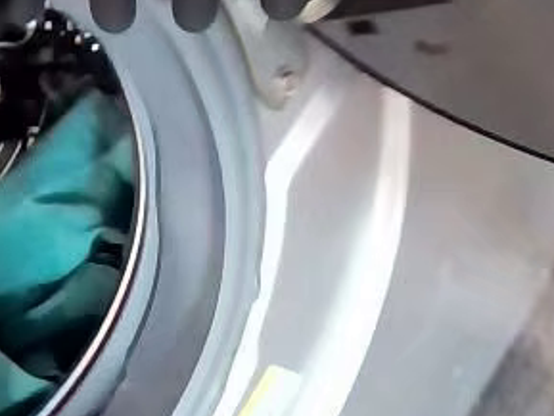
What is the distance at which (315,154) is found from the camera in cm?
27.1

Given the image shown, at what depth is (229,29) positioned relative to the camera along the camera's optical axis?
21.1cm

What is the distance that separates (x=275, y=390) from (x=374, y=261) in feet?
0.26

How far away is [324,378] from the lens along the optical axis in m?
0.32

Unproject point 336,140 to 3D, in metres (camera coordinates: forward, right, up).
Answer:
(0.273, 0.026, 0.031)

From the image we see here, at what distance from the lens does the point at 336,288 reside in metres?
0.30

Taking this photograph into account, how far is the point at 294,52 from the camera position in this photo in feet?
0.78

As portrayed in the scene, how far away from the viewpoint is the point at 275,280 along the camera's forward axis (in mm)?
285

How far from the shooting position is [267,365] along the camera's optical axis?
0.30 meters

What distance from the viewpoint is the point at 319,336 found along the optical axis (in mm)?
308

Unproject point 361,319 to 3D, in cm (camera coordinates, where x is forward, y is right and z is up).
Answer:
(30.8, 4.0, -5.3)

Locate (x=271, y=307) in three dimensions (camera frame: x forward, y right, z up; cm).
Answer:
(28.8, -0.4, -4.6)

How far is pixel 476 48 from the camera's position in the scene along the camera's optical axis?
21.4cm
